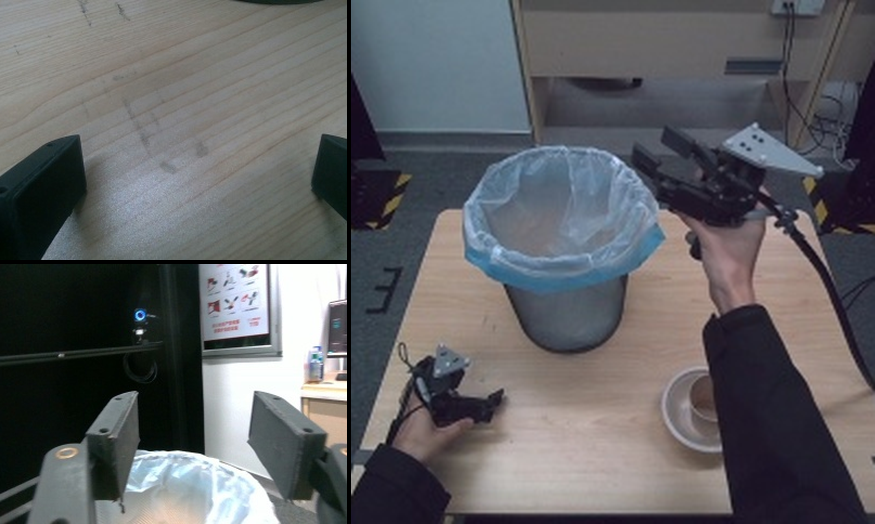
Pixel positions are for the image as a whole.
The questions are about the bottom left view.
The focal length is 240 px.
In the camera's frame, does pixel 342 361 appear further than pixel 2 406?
Yes

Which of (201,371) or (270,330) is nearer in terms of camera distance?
(270,330)

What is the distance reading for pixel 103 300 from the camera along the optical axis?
1.328m

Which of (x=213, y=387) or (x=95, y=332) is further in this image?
(x=213, y=387)

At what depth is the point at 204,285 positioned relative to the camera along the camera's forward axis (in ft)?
5.291

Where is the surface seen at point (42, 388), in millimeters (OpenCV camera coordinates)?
(-654, -24, 1170)

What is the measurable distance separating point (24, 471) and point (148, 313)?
43.73 inches

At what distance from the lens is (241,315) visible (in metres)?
1.470

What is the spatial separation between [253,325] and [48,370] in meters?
1.179

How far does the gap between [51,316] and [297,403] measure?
4.617 ft

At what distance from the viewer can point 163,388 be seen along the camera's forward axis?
1644mm

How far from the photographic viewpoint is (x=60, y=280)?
1171mm

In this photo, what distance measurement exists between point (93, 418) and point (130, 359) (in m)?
0.424

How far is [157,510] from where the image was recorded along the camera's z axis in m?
0.346

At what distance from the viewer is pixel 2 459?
1.098 meters

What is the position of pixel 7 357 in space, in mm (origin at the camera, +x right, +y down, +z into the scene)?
(-732, -161, 1041)

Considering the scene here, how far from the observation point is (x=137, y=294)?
145.9 cm
